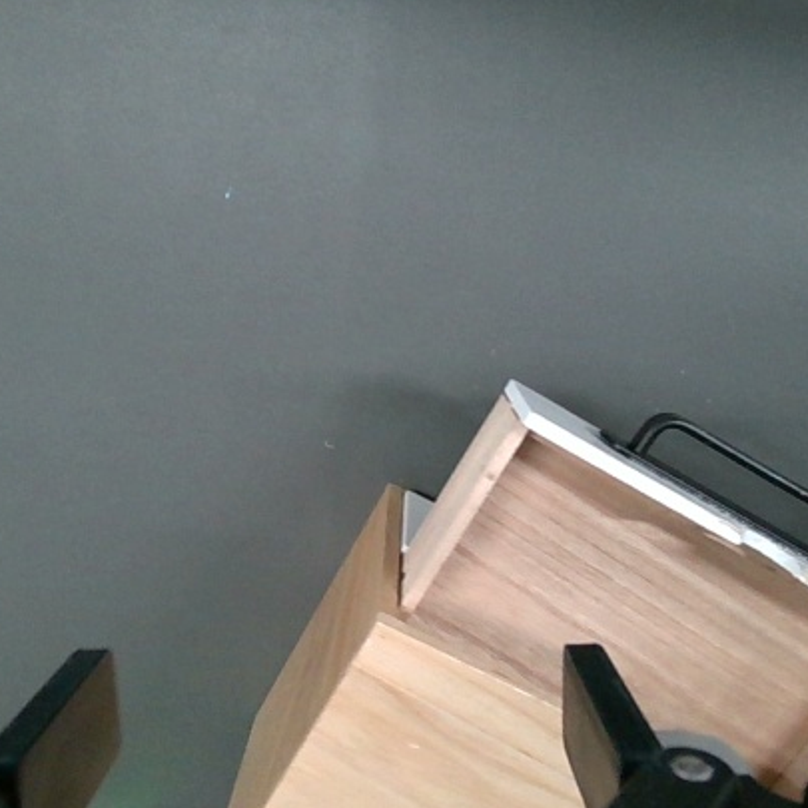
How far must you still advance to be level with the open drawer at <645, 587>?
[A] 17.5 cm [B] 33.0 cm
[B]
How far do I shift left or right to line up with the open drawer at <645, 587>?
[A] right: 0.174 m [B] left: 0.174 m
[A]
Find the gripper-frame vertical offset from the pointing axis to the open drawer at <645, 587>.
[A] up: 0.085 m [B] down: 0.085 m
[B]
